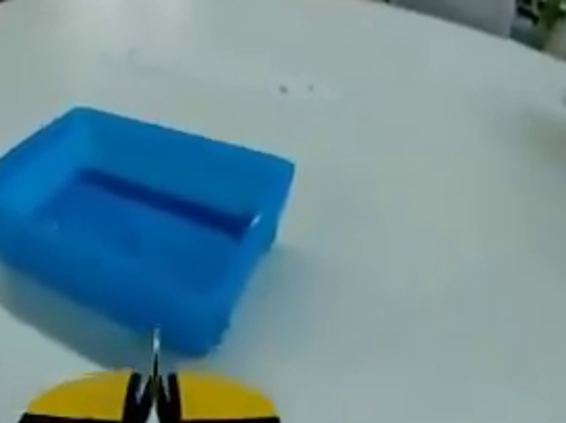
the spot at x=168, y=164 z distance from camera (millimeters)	281
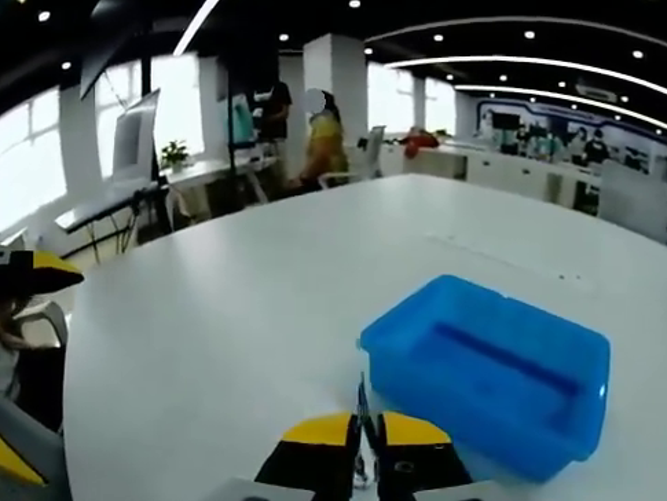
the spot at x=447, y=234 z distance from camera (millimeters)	489
